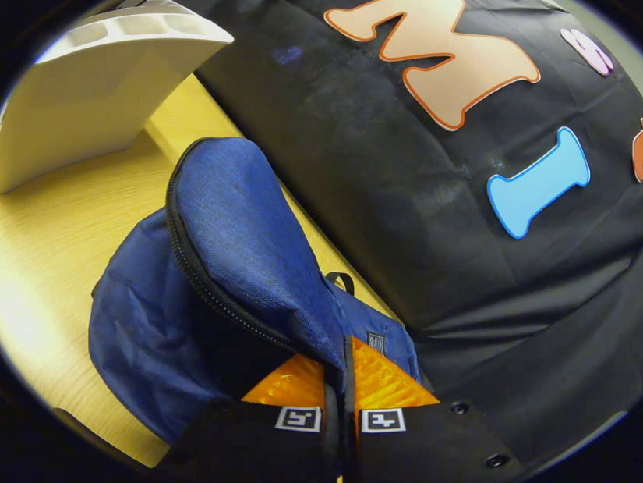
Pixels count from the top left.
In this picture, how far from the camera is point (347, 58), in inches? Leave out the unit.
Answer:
14.2
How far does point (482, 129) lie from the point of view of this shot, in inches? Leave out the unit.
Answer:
14.1
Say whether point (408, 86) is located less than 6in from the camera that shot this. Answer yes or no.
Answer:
no
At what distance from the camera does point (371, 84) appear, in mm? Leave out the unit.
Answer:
379
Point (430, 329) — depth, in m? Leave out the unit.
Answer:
0.613
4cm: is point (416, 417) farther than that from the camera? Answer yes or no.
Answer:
yes
